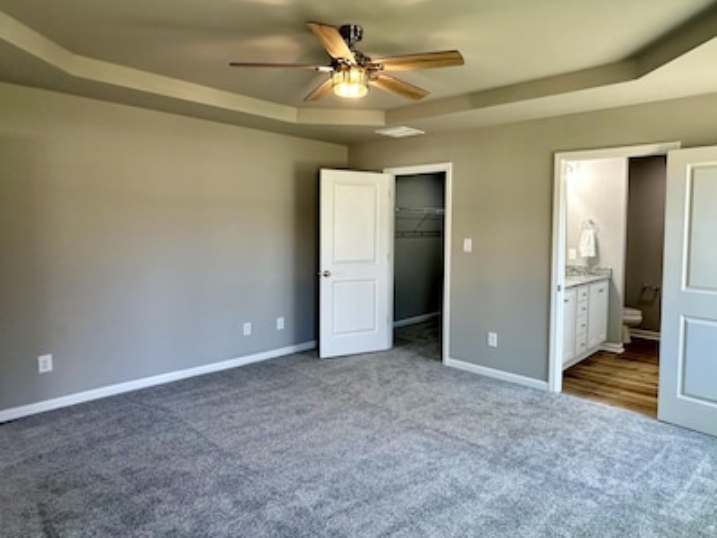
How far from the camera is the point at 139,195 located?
4.11 m

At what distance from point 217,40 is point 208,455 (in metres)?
2.48

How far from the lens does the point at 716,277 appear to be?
9.69ft

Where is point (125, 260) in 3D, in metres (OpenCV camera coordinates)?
(-1.93, -0.09, 4.09)

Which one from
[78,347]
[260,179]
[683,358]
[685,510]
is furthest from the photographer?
[260,179]

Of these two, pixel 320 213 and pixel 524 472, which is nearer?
pixel 524 472

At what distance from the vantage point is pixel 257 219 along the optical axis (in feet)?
16.1

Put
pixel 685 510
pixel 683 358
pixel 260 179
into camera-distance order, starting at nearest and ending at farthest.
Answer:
pixel 685 510 < pixel 683 358 < pixel 260 179

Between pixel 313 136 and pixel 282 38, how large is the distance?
240cm

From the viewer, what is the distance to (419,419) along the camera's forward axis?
11.3ft

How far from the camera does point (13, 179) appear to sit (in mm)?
3504

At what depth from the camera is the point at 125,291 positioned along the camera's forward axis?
4.12m

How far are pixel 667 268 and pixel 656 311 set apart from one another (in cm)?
313

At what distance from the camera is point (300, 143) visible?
515 centimetres

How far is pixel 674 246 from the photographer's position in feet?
10.2

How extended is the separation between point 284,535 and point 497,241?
3026 millimetres

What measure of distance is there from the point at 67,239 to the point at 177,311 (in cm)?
107

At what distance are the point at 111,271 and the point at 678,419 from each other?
4.49 m

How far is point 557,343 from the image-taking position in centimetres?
391

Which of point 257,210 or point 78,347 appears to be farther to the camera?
point 257,210

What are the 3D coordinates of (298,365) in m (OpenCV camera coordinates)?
(-0.57, 0.94, 4.80)

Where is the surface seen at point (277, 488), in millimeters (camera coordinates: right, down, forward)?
(-417, 1155, 2611)

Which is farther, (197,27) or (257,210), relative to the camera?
(257,210)
